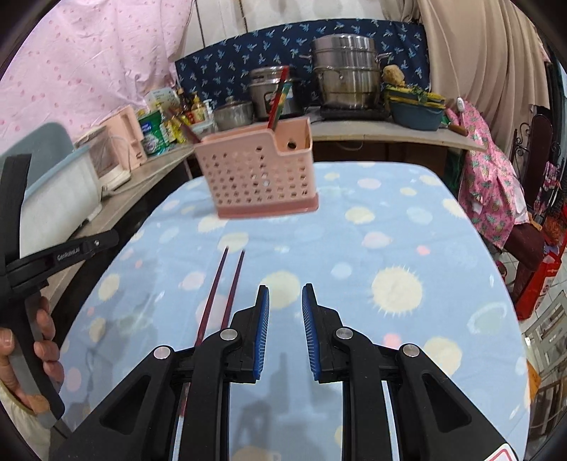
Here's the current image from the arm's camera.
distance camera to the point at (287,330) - 21.1 cm
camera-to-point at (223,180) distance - 34.7 cm
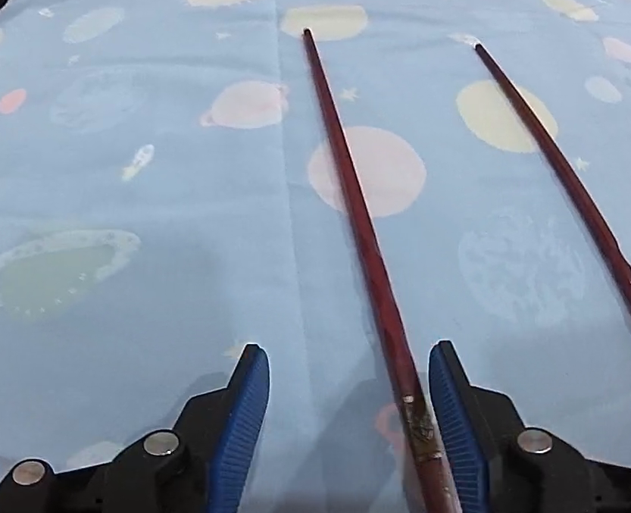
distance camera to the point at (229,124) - 19.6 cm
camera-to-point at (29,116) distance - 20.5 cm
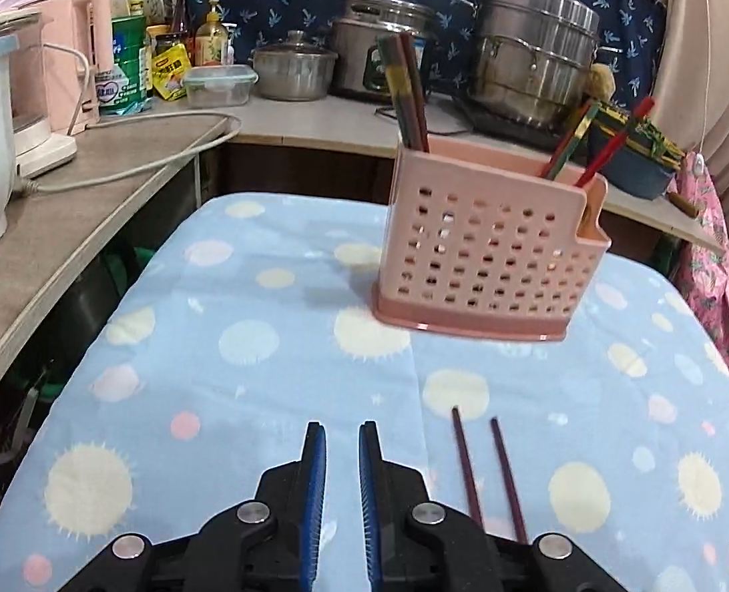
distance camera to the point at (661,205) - 76.3 cm
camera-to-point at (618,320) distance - 39.2 cm
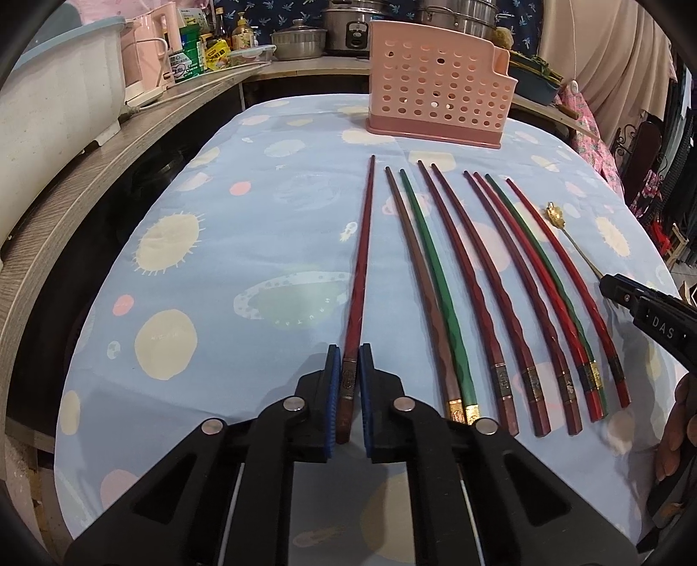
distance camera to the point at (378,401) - 8.4 cm
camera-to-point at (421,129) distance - 27.7 cm
